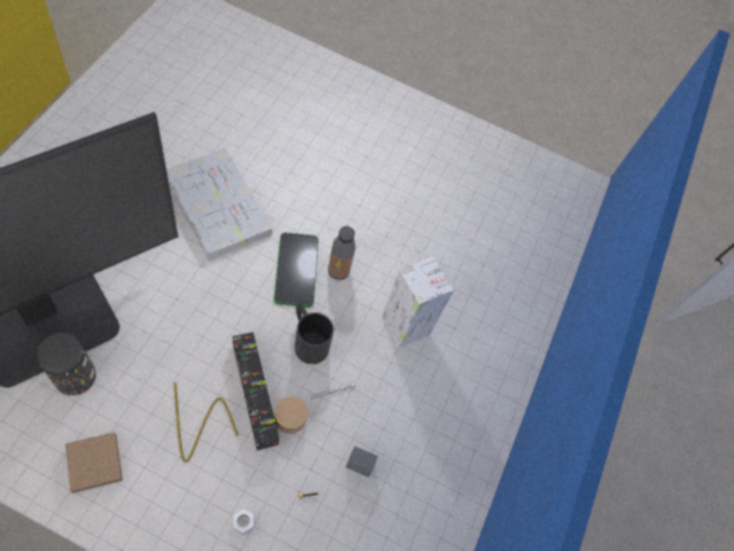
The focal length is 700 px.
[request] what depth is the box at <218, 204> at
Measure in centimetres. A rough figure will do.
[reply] approximately 138 cm
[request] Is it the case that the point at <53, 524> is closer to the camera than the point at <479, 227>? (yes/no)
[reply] yes
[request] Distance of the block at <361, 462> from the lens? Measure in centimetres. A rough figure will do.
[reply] approximately 116 cm
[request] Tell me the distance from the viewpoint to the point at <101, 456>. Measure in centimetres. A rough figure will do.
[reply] approximately 113 cm
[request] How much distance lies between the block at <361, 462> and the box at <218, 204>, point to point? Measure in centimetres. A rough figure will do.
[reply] approximately 57 cm
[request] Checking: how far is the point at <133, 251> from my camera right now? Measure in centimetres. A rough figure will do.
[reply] approximately 121 cm
